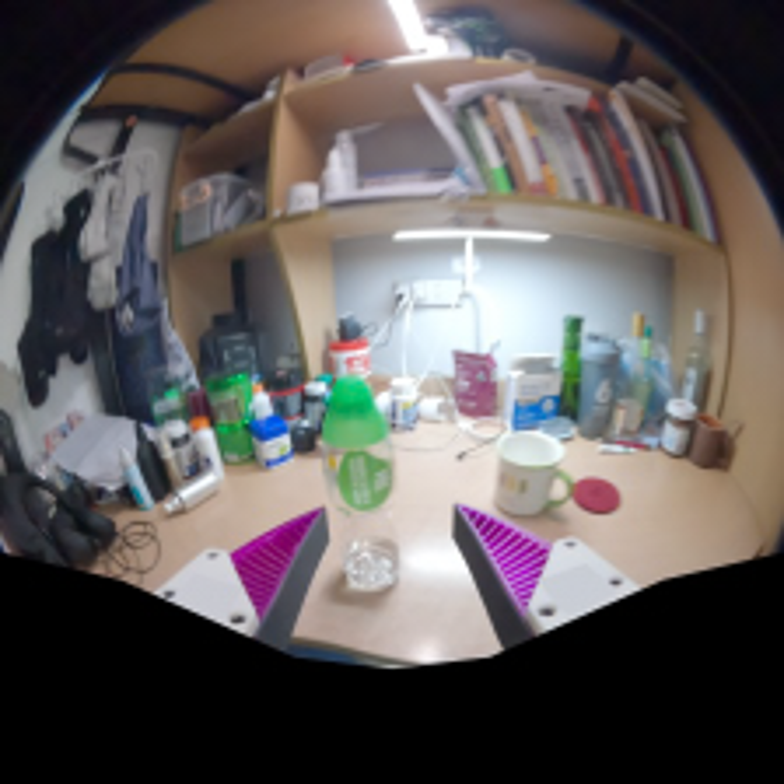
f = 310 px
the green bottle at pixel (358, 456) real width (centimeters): 5.4
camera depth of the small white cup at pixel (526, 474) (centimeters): 35.0
